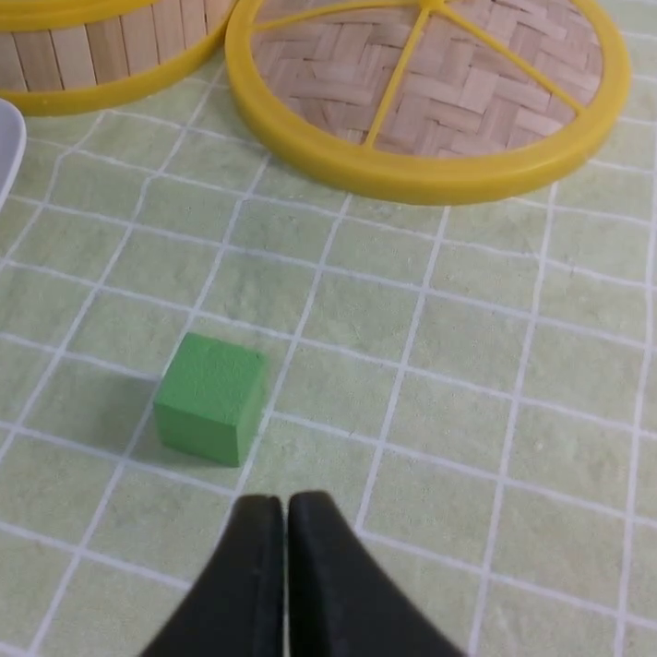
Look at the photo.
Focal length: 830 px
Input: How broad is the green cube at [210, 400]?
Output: about 1.7 in
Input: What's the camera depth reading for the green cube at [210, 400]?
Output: about 12.5 in
